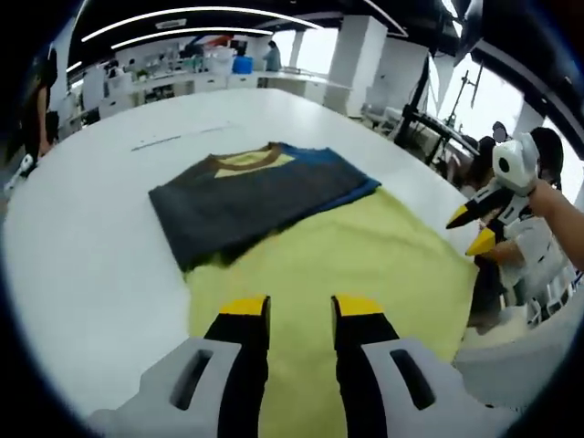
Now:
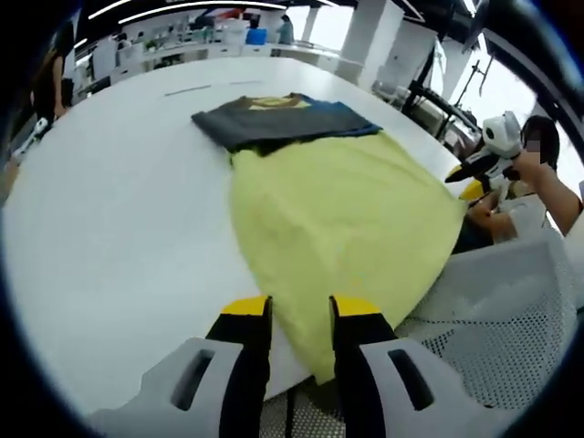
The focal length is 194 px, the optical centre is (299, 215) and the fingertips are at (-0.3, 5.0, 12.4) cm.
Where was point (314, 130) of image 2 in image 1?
[295, 209]
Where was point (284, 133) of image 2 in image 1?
[255, 226]
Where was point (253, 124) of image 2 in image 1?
[217, 210]
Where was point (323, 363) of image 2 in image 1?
out of view
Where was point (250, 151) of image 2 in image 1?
[209, 265]
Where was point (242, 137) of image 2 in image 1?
[199, 244]
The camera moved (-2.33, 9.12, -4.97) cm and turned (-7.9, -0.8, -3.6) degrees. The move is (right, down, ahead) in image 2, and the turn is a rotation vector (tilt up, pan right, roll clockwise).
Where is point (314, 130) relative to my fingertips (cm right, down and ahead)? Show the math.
Match in image 1: (295, 209)
Lens distortion: too large to triangulate
Depth ~ 27.8 cm
Right of the camera ~ 2.2 cm
Down from the camera ~ -13.0 cm
Offset = (right, down, depth) - fingertips = (2.2, -13.0, 27.8) - (-0.3, 5.0, 12.4) = (2.5, -18.0, 15.4) cm
Between the fingers? no
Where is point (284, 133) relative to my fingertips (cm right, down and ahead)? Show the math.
Match in image 1: (255, 226)
Lens distortion: too large to triangulate
Depth ~ 24.8 cm
Right of the camera ~ -2.1 cm
Down from the camera ~ -11.2 cm
Offset = (right, down, depth) - fingertips = (-2.1, -11.2, 24.8) - (-0.3, 5.0, 12.4) = (-1.8, -16.2, 12.4) cm
Between the fingers? no
